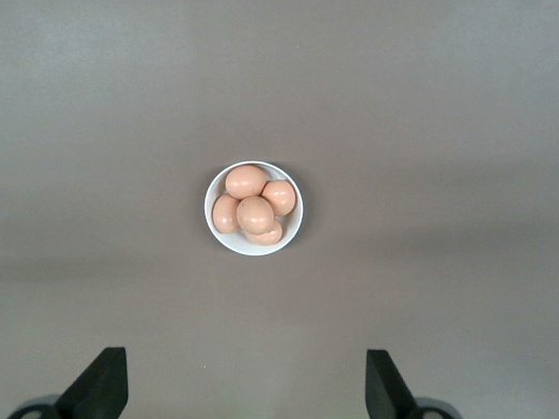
From the look of it, the spot at (x=427, y=339) is 59 centimetres from the camera.
Taking depth into account, the spot at (x=178, y=359) and the spot at (x=405, y=307) are 34 centimetres apart.
The photo places the spot at (x=178, y=359) at a depth of 61 centimetres.
